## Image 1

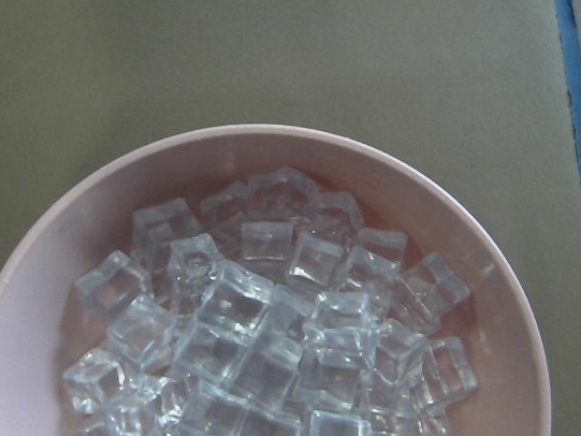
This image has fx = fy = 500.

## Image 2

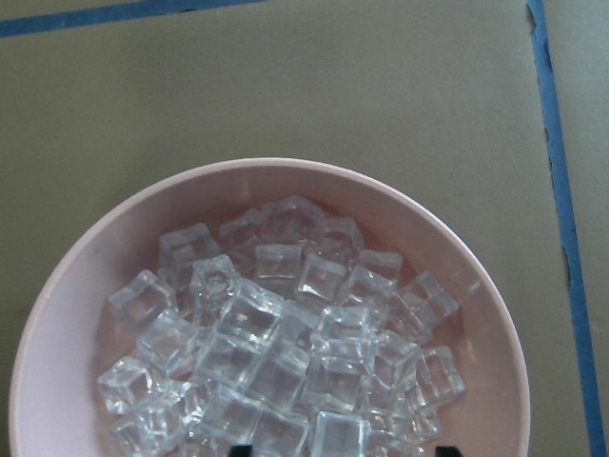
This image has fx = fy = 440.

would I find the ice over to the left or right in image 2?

left

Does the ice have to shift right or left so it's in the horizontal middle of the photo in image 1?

right

